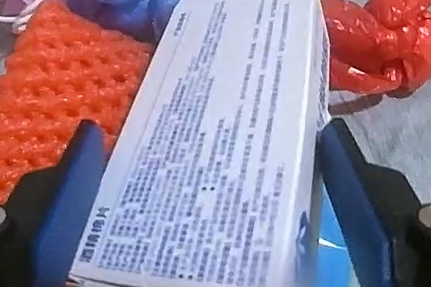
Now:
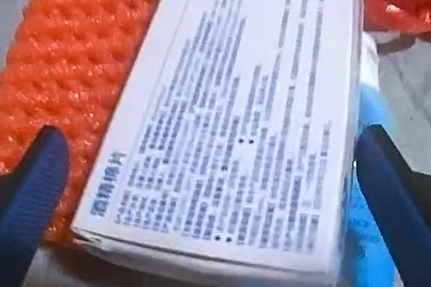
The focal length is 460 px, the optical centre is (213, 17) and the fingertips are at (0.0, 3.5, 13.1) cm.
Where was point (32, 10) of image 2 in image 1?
[3, 86]
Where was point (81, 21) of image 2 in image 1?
[50, 99]
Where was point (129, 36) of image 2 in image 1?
[96, 114]
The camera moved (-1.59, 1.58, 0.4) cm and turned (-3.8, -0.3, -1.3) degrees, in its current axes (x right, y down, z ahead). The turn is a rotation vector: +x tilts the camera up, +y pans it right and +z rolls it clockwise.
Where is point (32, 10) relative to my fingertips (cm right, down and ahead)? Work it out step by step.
In image 1: (3, 86)
Lens distortion: too large to triangulate
Depth by eye ≈ 14.1 cm
Right of the camera ≈ -5.9 cm
Down from the camera ≈ -0.2 cm
From the fingertips = (right, down, depth) - fingertips = (-5.9, -0.2, 14.1) - (0.0, 3.5, 13.1) = (-5.9, -3.7, 1.0) cm
Would closing now pinch that exact spot? no
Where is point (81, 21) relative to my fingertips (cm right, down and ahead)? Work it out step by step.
In image 1: (50, 99)
Lens distortion: too large to triangulate
Depth by eye ≈ 13.9 cm
Right of the camera = (x - centre x) · depth / focal length = (81 - 213) · 13.9 / 460 = -4.0 cm
Down from the camera = (y - centre y) · depth / focal length = (21 - 17) · 13.9 / 460 = 0.1 cm
From the fingertips = (right, down, depth) - fingertips = (-4.0, 0.1, 13.9) - (0.0, 3.5, 13.1) = (-4.0, -3.4, 0.8) cm
Would closing now pinch that exact spot? no
